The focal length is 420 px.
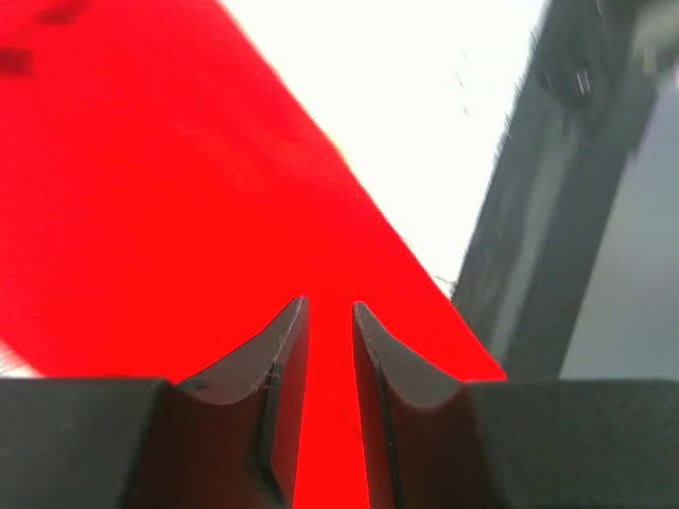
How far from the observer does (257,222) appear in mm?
270

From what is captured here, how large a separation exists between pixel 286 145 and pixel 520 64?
195 mm

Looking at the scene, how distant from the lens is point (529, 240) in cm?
33.1

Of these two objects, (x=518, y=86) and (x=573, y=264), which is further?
(x=573, y=264)

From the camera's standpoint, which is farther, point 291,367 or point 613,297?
point 613,297

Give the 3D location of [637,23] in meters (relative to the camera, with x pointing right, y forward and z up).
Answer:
(0.254, 0.342, 0.195)

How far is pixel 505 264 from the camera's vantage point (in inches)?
12.85

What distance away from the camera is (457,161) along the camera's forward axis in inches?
12.16

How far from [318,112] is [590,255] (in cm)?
25.6

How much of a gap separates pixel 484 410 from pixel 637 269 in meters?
0.42

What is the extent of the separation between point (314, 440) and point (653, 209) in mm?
350

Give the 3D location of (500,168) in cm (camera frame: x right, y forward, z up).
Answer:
(13.0, 31.9, 7.0)

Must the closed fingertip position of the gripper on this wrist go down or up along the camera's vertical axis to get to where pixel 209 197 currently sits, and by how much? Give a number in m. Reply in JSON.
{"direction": "up", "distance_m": 0.056}

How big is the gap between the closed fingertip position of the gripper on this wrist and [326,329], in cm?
14.1

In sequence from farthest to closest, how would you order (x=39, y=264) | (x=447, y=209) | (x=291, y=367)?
(x=447, y=209), (x=39, y=264), (x=291, y=367)

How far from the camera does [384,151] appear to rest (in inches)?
11.52

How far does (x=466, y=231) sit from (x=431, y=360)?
0.329 feet

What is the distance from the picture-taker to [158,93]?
0.25 meters

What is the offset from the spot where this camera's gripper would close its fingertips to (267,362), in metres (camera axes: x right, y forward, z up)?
(-0.012, -0.062, -0.004)

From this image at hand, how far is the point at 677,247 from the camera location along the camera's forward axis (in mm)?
375

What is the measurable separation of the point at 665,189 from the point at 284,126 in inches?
13.48

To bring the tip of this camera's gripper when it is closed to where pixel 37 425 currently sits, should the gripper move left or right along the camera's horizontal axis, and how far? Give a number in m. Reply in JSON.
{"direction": "left", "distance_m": 0.021}

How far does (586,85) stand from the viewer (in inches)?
13.13

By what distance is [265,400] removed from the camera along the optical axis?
0.204 ft

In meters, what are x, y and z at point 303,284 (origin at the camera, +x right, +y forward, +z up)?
(-0.018, 0.282, -0.018)

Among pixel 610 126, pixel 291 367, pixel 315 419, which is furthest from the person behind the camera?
pixel 610 126
